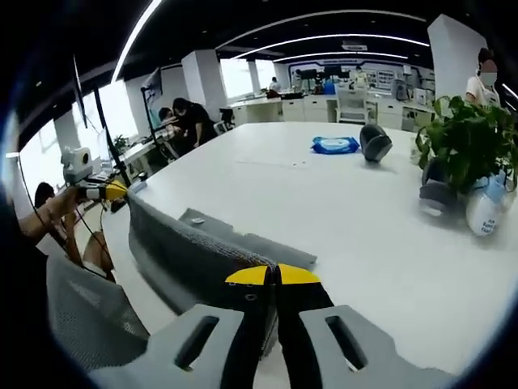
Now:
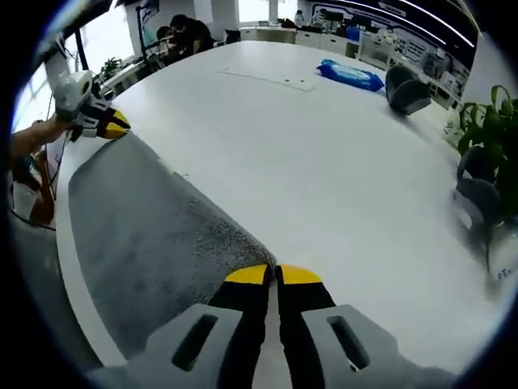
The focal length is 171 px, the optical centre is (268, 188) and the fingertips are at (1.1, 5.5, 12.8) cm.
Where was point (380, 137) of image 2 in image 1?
[360, 186]
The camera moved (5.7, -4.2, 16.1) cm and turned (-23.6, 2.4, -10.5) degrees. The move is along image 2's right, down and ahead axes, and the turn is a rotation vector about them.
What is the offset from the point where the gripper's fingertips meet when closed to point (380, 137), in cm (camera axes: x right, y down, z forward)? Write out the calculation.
In image 1: (360, 186)
Lens distortion: too large to triangulate
Depth by eye ≈ 21.7 cm
Right of the camera ≈ 17.6 cm
Down from the camera ≈ -8.0 cm
Offset = (right, down, depth) - fingertips = (17.6, -8.0, 21.7) - (1.1, 5.5, 12.8) = (16.5, -13.5, 8.9) cm
If I closed now, would that point be between the fingertips? no
